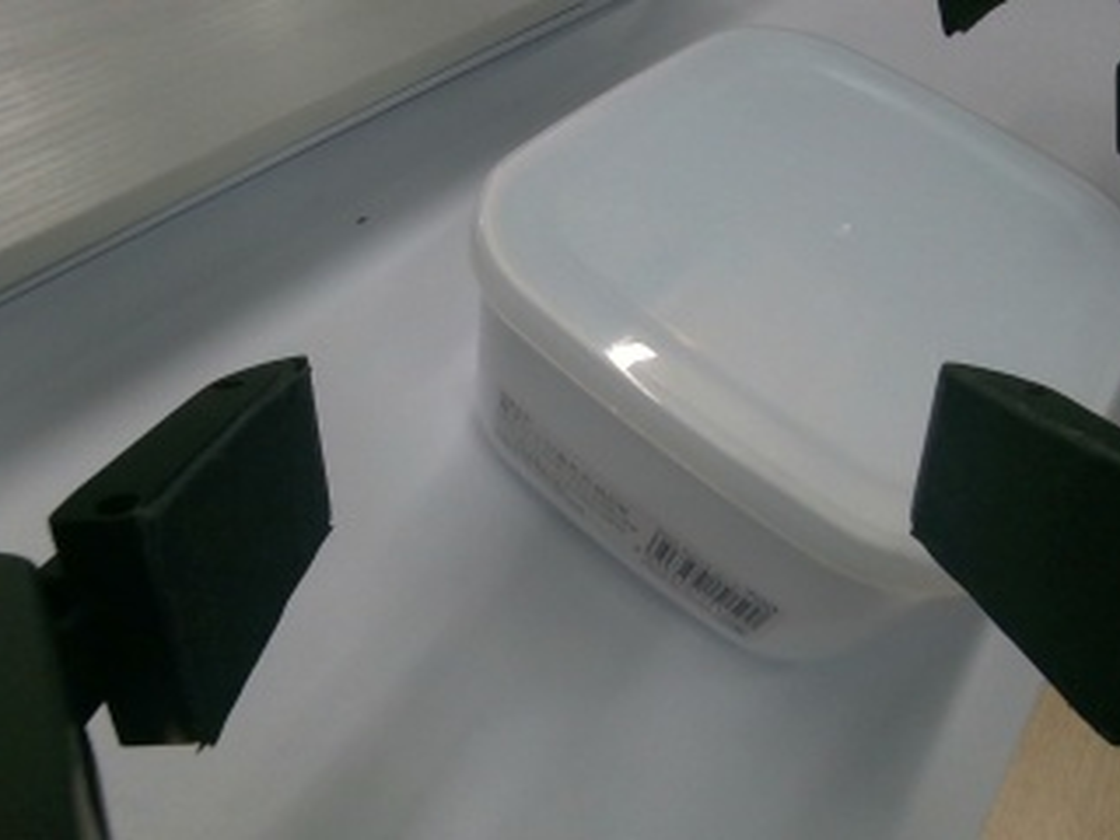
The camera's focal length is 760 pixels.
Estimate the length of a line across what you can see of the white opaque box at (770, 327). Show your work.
Actual size ≈ 12.7 cm
Endpoints: (595, 538), (953, 108)
Size in pixels = √((953 − 595)² + (538 − 108)²) = 560 px
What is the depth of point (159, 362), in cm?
18.0
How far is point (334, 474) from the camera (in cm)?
17.1
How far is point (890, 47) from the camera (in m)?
0.33
